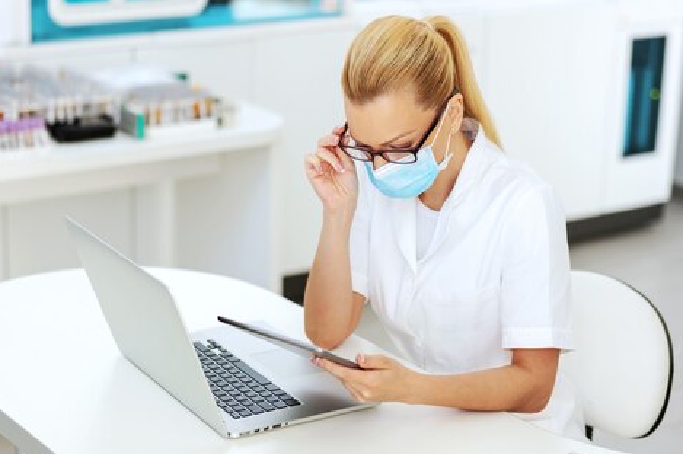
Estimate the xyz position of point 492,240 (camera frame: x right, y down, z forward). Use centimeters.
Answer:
(23, 2, 209)

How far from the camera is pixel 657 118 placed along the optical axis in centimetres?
503

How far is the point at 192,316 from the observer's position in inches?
88.9

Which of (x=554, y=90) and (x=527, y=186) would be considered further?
(x=554, y=90)

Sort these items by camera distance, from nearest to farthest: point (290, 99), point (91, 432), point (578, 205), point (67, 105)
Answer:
point (91, 432)
point (67, 105)
point (290, 99)
point (578, 205)

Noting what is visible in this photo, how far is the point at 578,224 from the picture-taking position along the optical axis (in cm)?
491

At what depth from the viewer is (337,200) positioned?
7.15 ft

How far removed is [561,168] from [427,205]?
2.64m

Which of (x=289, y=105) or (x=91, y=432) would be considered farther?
(x=289, y=105)

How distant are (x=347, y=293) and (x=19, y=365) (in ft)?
1.73

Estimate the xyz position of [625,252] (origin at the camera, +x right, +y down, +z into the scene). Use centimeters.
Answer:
(102, 9, 485)

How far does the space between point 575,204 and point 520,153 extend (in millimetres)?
343

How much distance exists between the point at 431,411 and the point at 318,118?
224 centimetres

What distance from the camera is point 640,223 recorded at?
5.15 m

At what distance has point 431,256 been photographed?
7.06 feet

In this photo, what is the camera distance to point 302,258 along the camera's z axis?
420 centimetres

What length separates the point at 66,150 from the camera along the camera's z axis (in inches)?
127

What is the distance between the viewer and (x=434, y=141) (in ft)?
6.74

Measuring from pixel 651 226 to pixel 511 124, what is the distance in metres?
0.91

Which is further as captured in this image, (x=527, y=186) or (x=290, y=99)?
(x=290, y=99)

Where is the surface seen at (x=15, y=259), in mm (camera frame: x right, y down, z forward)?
(-890, 89, 3668)

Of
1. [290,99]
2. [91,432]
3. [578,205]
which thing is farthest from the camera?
[578,205]

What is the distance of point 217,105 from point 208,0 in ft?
1.63
